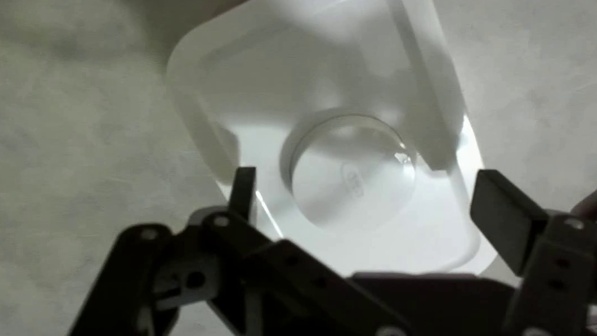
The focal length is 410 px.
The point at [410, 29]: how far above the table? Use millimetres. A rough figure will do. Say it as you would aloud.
one hundred sixty-seven millimetres
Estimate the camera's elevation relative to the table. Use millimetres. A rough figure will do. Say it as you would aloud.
three hundred twenty-four millimetres
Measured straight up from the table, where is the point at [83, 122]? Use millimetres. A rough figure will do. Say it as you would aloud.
zero millimetres
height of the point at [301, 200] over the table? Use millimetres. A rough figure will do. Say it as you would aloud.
one hundred sixty-eight millimetres
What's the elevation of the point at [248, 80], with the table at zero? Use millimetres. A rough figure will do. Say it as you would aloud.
one hundred sixty-three millimetres
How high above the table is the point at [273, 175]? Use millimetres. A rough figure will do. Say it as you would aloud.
one hundred sixty-five millimetres
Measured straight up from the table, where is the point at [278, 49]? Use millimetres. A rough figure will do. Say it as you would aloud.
one hundred sixty-three millimetres
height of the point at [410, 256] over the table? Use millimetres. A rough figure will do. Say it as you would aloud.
one hundred sixty-seven millimetres
